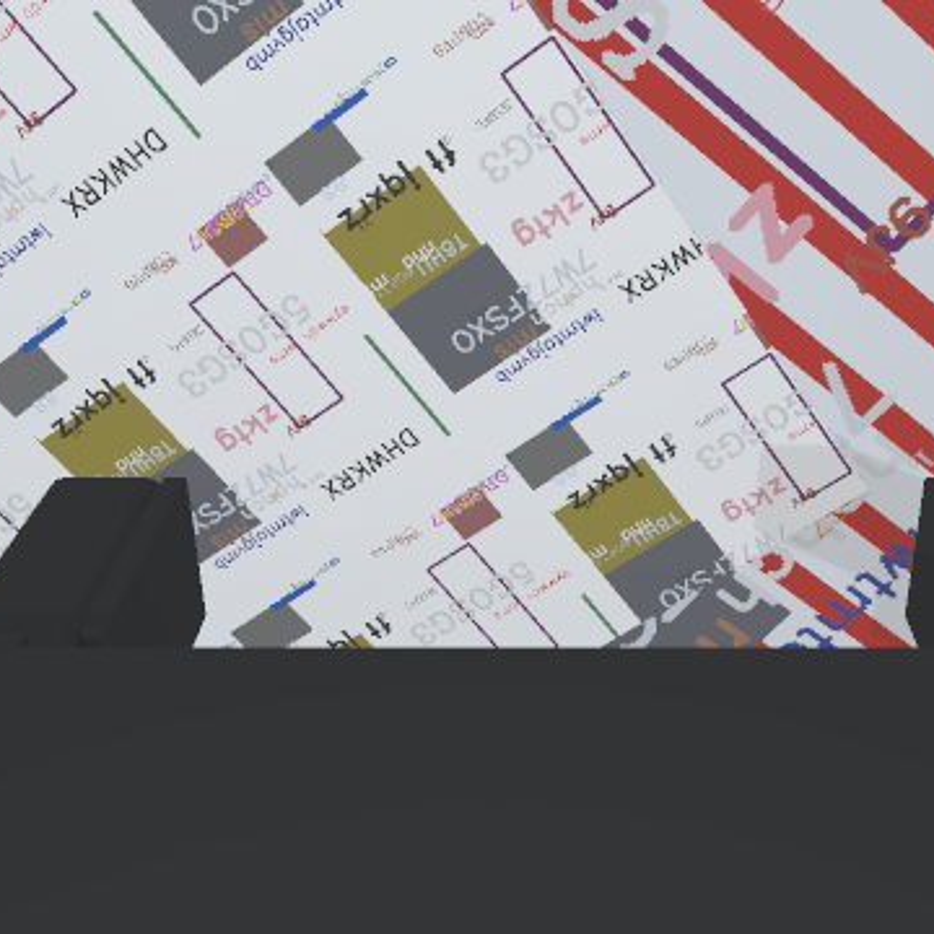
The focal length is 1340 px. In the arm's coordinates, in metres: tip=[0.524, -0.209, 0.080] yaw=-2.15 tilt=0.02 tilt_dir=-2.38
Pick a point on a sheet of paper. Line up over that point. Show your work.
Sheet of paper: at (227, 315)
Where the gripper would land: (543, 258)
Offset right in the picture ≈ -0.053 m
Offset up in the picture ≈ -0.009 m
Picture right, in the arm's axes = (cos(yaw), sin(yaw)) = (cos(-2.15), sin(-2.15)) = (-0.547, -0.837)
Picture up, in the arm's axes = (-sin(yaw), cos(yaw)) = (0.837, -0.547)
Move = offset right · picture right + offset up · picture up = -0.053 · (-0.547, -0.837) + (-0.009) · (0.837, -0.547) = (0.021, 0.049) m
New position = tip + move = (0.524, -0.209) + (0.021, 0.049) = (0.545, -0.160) m
Length of the move = √(0.021² + 0.049²) = 0.053 m
Already lined up (within 0.02 m)? 0.053 ≥ 0.02, so no
